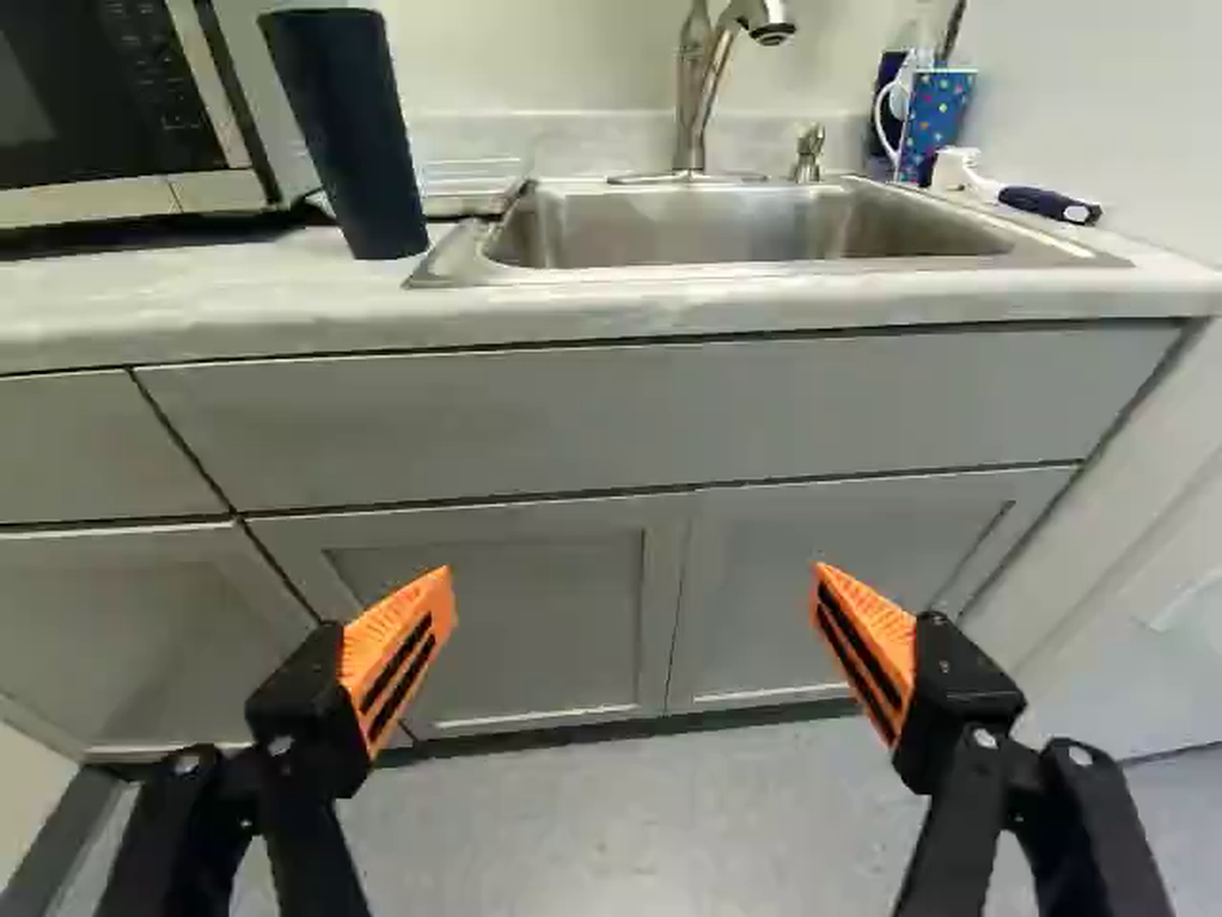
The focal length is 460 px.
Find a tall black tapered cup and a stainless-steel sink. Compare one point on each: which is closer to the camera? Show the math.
Tall black tapered cup: pixel (354, 134), depth ≈ 35.2 cm
Stainless-steel sink: pixel (688, 226), depth ≈ 72.9 cm
Depths: 35.2 < 72.9
Closer: tall black tapered cup
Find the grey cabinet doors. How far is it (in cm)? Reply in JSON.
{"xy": [506, 602], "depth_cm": 53.5}
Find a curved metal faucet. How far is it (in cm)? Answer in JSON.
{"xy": [703, 86], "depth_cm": 62.6}
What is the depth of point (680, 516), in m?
0.472
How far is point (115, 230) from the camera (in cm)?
47.7
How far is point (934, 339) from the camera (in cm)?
37.6
